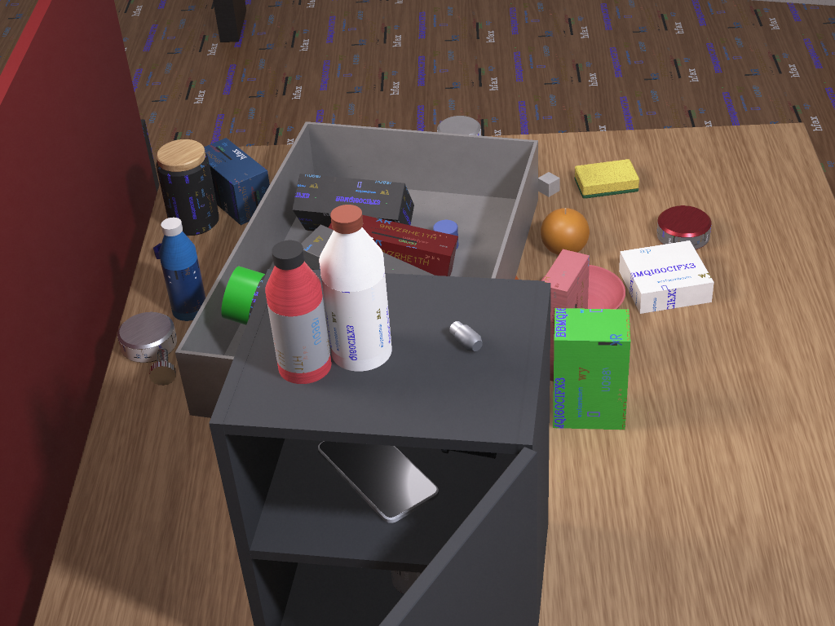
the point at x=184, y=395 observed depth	1.90 metres.
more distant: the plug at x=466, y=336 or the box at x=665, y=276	The box.
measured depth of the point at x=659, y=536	1.65 metres.
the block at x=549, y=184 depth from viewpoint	2.21 metres.
